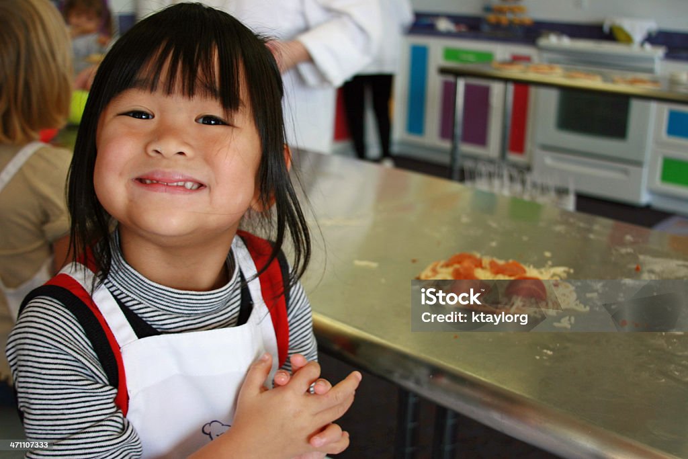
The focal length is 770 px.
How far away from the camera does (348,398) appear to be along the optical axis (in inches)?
34.7

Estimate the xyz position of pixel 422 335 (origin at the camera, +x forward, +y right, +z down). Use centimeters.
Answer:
(95, 10, 13)

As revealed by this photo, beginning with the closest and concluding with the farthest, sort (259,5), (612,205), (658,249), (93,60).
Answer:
(658,249) → (259,5) → (93,60) → (612,205)

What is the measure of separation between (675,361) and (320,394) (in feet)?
1.34

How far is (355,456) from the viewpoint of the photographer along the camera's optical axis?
1910mm

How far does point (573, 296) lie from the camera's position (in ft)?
3.45

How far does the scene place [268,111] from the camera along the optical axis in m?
0.88

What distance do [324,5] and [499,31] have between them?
3738mm

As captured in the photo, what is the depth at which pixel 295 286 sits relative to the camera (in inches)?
39.6

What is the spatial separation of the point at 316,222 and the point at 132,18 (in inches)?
33.4

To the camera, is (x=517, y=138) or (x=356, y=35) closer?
(x=356, y=35)

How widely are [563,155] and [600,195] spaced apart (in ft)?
1.09

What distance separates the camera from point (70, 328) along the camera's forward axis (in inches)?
31.3

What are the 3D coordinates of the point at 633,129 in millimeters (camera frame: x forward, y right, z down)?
(4230, 1588, -548)

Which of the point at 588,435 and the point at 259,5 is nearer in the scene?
the point at 588,435

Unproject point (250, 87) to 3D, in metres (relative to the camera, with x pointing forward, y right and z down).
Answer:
(0.87, -0.10, -0.16)

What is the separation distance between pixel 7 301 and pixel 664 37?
4.30 metres

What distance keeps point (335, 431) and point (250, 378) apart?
11 cm

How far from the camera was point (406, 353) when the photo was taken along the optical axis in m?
0.91

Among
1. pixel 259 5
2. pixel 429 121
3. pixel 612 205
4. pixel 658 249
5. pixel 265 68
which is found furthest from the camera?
pixel 429 121

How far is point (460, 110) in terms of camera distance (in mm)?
3762

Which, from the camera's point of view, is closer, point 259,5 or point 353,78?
point 259,5

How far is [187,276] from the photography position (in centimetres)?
90
